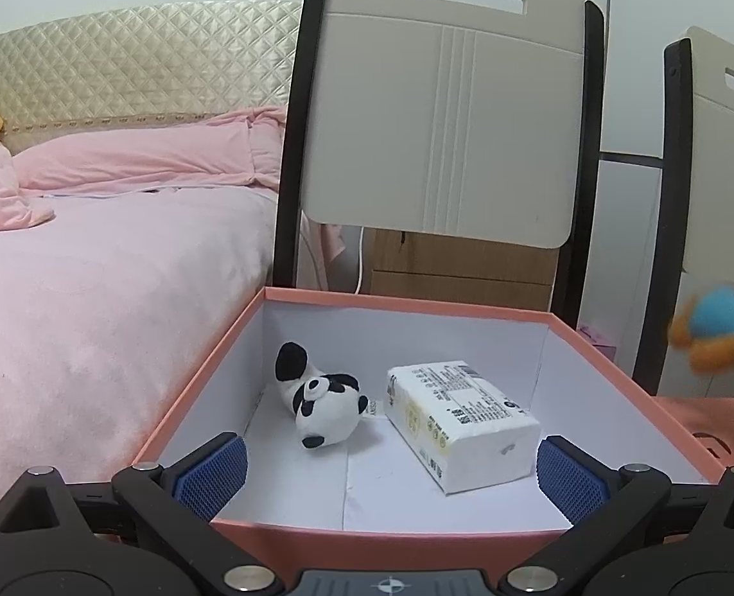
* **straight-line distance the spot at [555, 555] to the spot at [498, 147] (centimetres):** 46.0
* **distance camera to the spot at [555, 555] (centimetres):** 6.2
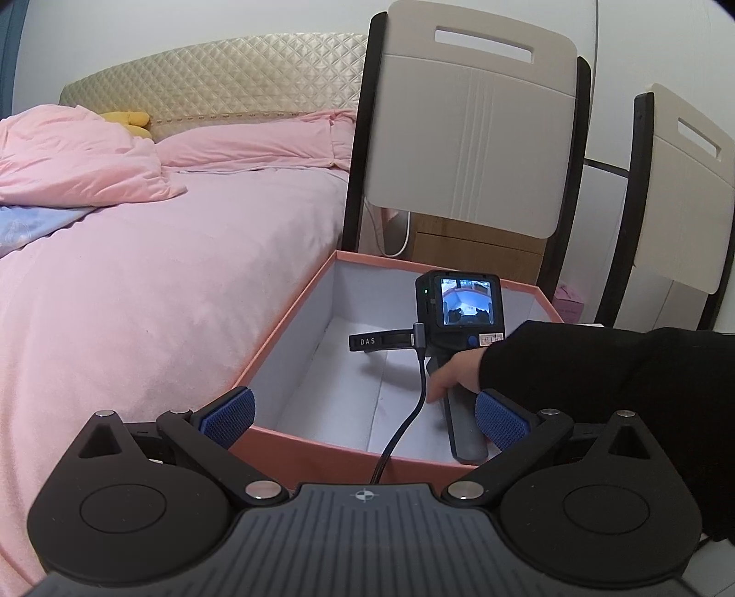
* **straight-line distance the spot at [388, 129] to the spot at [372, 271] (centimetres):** 19.9
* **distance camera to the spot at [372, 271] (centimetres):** 46.8
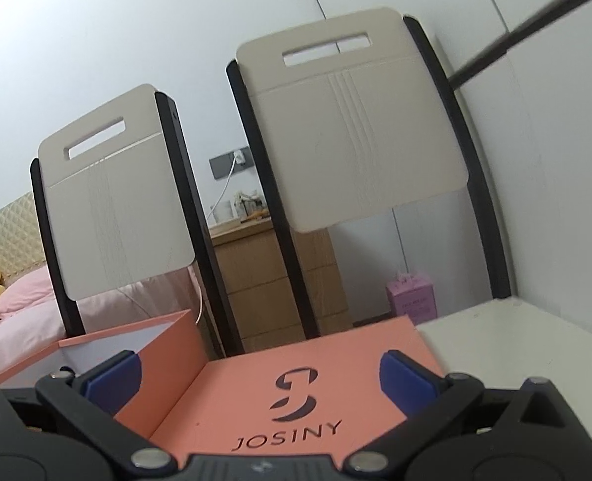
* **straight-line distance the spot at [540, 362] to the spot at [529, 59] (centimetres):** 32.4
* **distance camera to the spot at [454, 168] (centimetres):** 51.6
